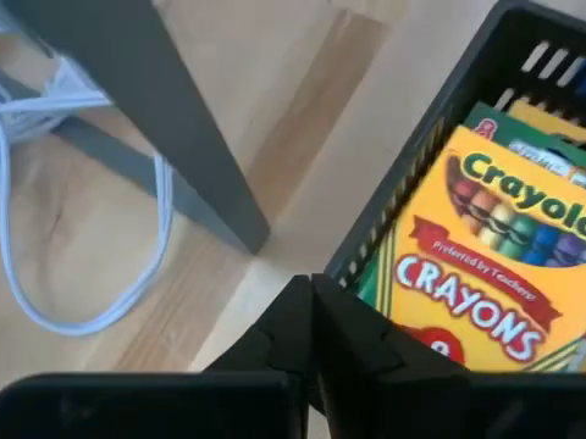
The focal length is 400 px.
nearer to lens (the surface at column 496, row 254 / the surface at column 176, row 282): the surface at column 496, row 254
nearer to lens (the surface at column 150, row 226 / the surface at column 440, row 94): the surface at column 440, row 94
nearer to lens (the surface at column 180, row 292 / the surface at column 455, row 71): the surface at column 455, row 71
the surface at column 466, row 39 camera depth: 20.2 centimetres
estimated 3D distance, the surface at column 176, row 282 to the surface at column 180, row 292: 0.5 centimetres
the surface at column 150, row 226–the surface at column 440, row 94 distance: 14.0 centimetres
